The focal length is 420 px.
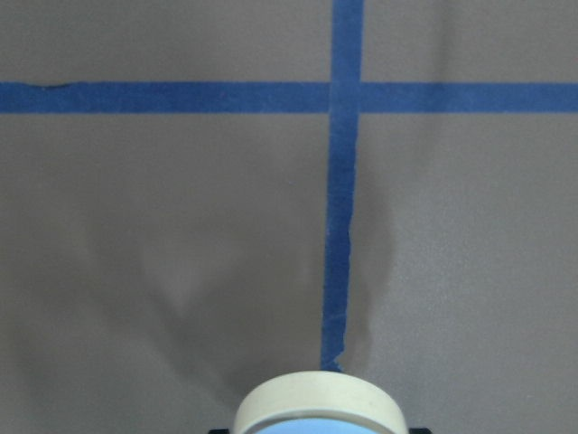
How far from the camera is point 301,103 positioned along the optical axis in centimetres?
14.3

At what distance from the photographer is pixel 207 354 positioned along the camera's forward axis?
0.577ft

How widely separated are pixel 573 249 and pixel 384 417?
4.05 inches

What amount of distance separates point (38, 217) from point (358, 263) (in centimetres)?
12.1

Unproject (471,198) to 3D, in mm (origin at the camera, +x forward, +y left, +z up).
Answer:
(156, -68, 8)

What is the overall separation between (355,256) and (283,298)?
34 millimetres

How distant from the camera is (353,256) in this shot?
0.535 ft

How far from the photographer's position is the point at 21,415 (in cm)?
18.5

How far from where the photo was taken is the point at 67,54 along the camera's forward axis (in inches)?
5.33

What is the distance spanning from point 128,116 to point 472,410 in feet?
0.63

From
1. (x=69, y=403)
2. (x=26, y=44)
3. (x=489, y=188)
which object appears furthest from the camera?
(x=69, y=403)

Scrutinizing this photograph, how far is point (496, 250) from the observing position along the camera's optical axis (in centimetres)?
16.4

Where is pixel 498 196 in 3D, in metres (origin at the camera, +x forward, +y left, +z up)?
(0.156, -0.078, 0.008)

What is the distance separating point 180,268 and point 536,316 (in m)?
0.15

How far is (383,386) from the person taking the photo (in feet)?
0.60

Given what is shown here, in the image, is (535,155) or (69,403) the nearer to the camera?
(535,155)

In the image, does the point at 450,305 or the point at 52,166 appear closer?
the point at 52,166

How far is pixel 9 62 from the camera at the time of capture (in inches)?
5.32

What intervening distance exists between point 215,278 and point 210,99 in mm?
68

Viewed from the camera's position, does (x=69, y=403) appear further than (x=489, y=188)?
Yes

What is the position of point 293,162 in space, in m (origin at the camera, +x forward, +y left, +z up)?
(0.151, -0.001, 0.020)

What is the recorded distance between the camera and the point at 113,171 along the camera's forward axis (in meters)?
0.15

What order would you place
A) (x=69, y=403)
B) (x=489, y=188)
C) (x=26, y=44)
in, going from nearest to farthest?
(x=26, y=44)
(x=489, y=188)
(x=69, y=403)
